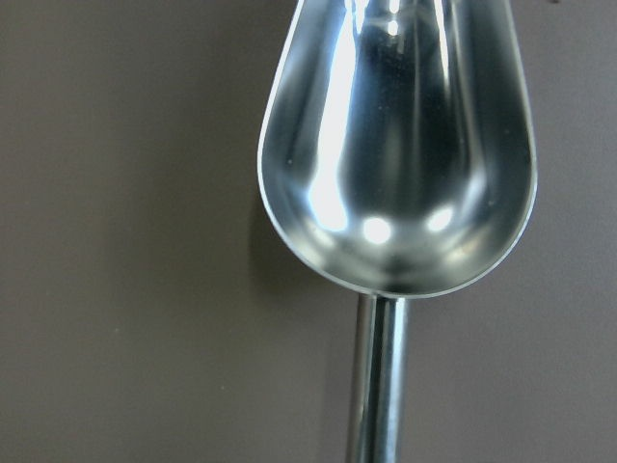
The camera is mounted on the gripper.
Point [82, 369] — depth? [cm] A rough figure will do.

21 centimetres.

What's the depth of point [513, 278] in this frame? [cm] A rough figure will do.

20 centimetres.

I need the actual distance from point [183, 434] to point [513, 278], not the on-screen one. [cm] A rough figure will do.

17 centimetres.

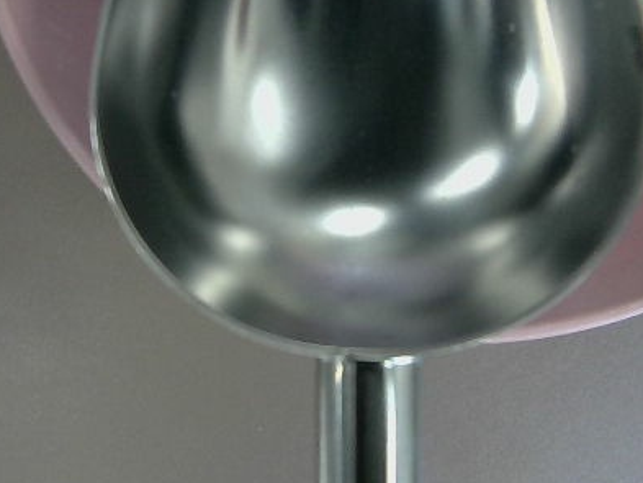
Point [545, 149] — depth? [cm] A rough figure will do.

14 centimetres.

What's the depth of point [445, 172] in this frame? [cm] A rough figure will do.

14 centimetres.

I need the actual distance from point [323, 95] to point [545, 149], not the on-screen one. [cm] A rough figure will do.

4 centimetres.

